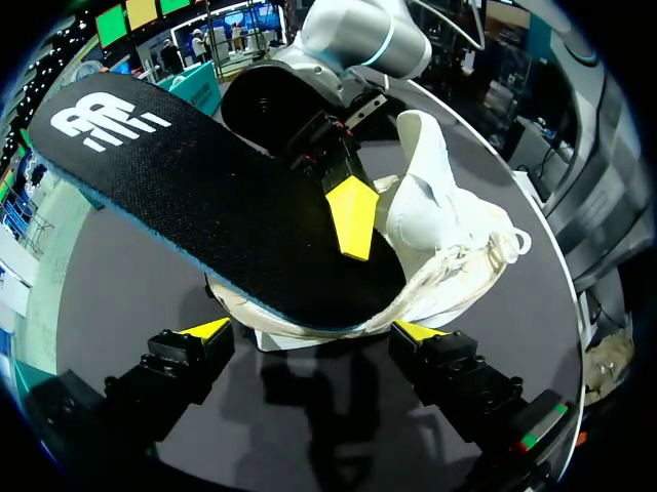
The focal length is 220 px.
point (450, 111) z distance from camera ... 42 centimetres
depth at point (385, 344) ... 17 centimetres
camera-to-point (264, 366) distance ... 16 centimetres
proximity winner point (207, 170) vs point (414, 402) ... point (207, 170)
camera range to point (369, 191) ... 11 centimetres
